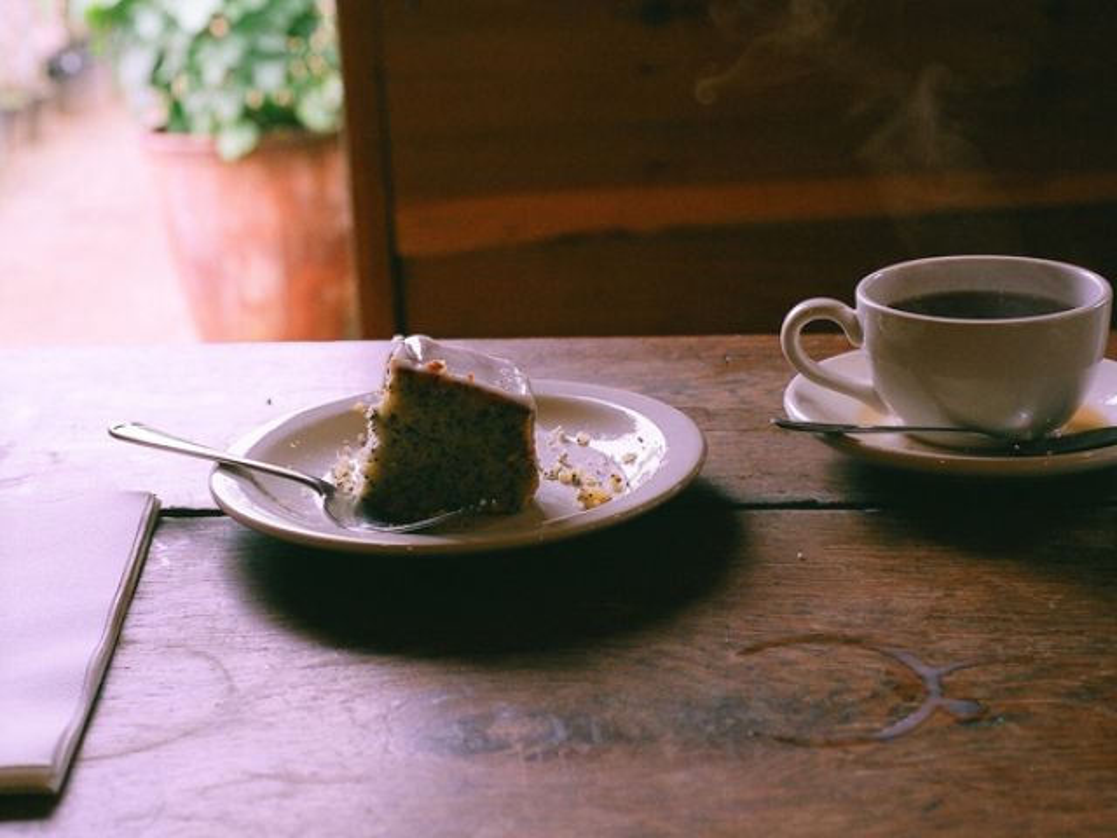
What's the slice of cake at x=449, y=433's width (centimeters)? 6.4
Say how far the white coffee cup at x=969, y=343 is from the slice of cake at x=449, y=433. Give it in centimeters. 18.7
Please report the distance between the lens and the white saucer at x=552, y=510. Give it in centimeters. 74.2
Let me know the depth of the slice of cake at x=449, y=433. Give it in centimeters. 73.3
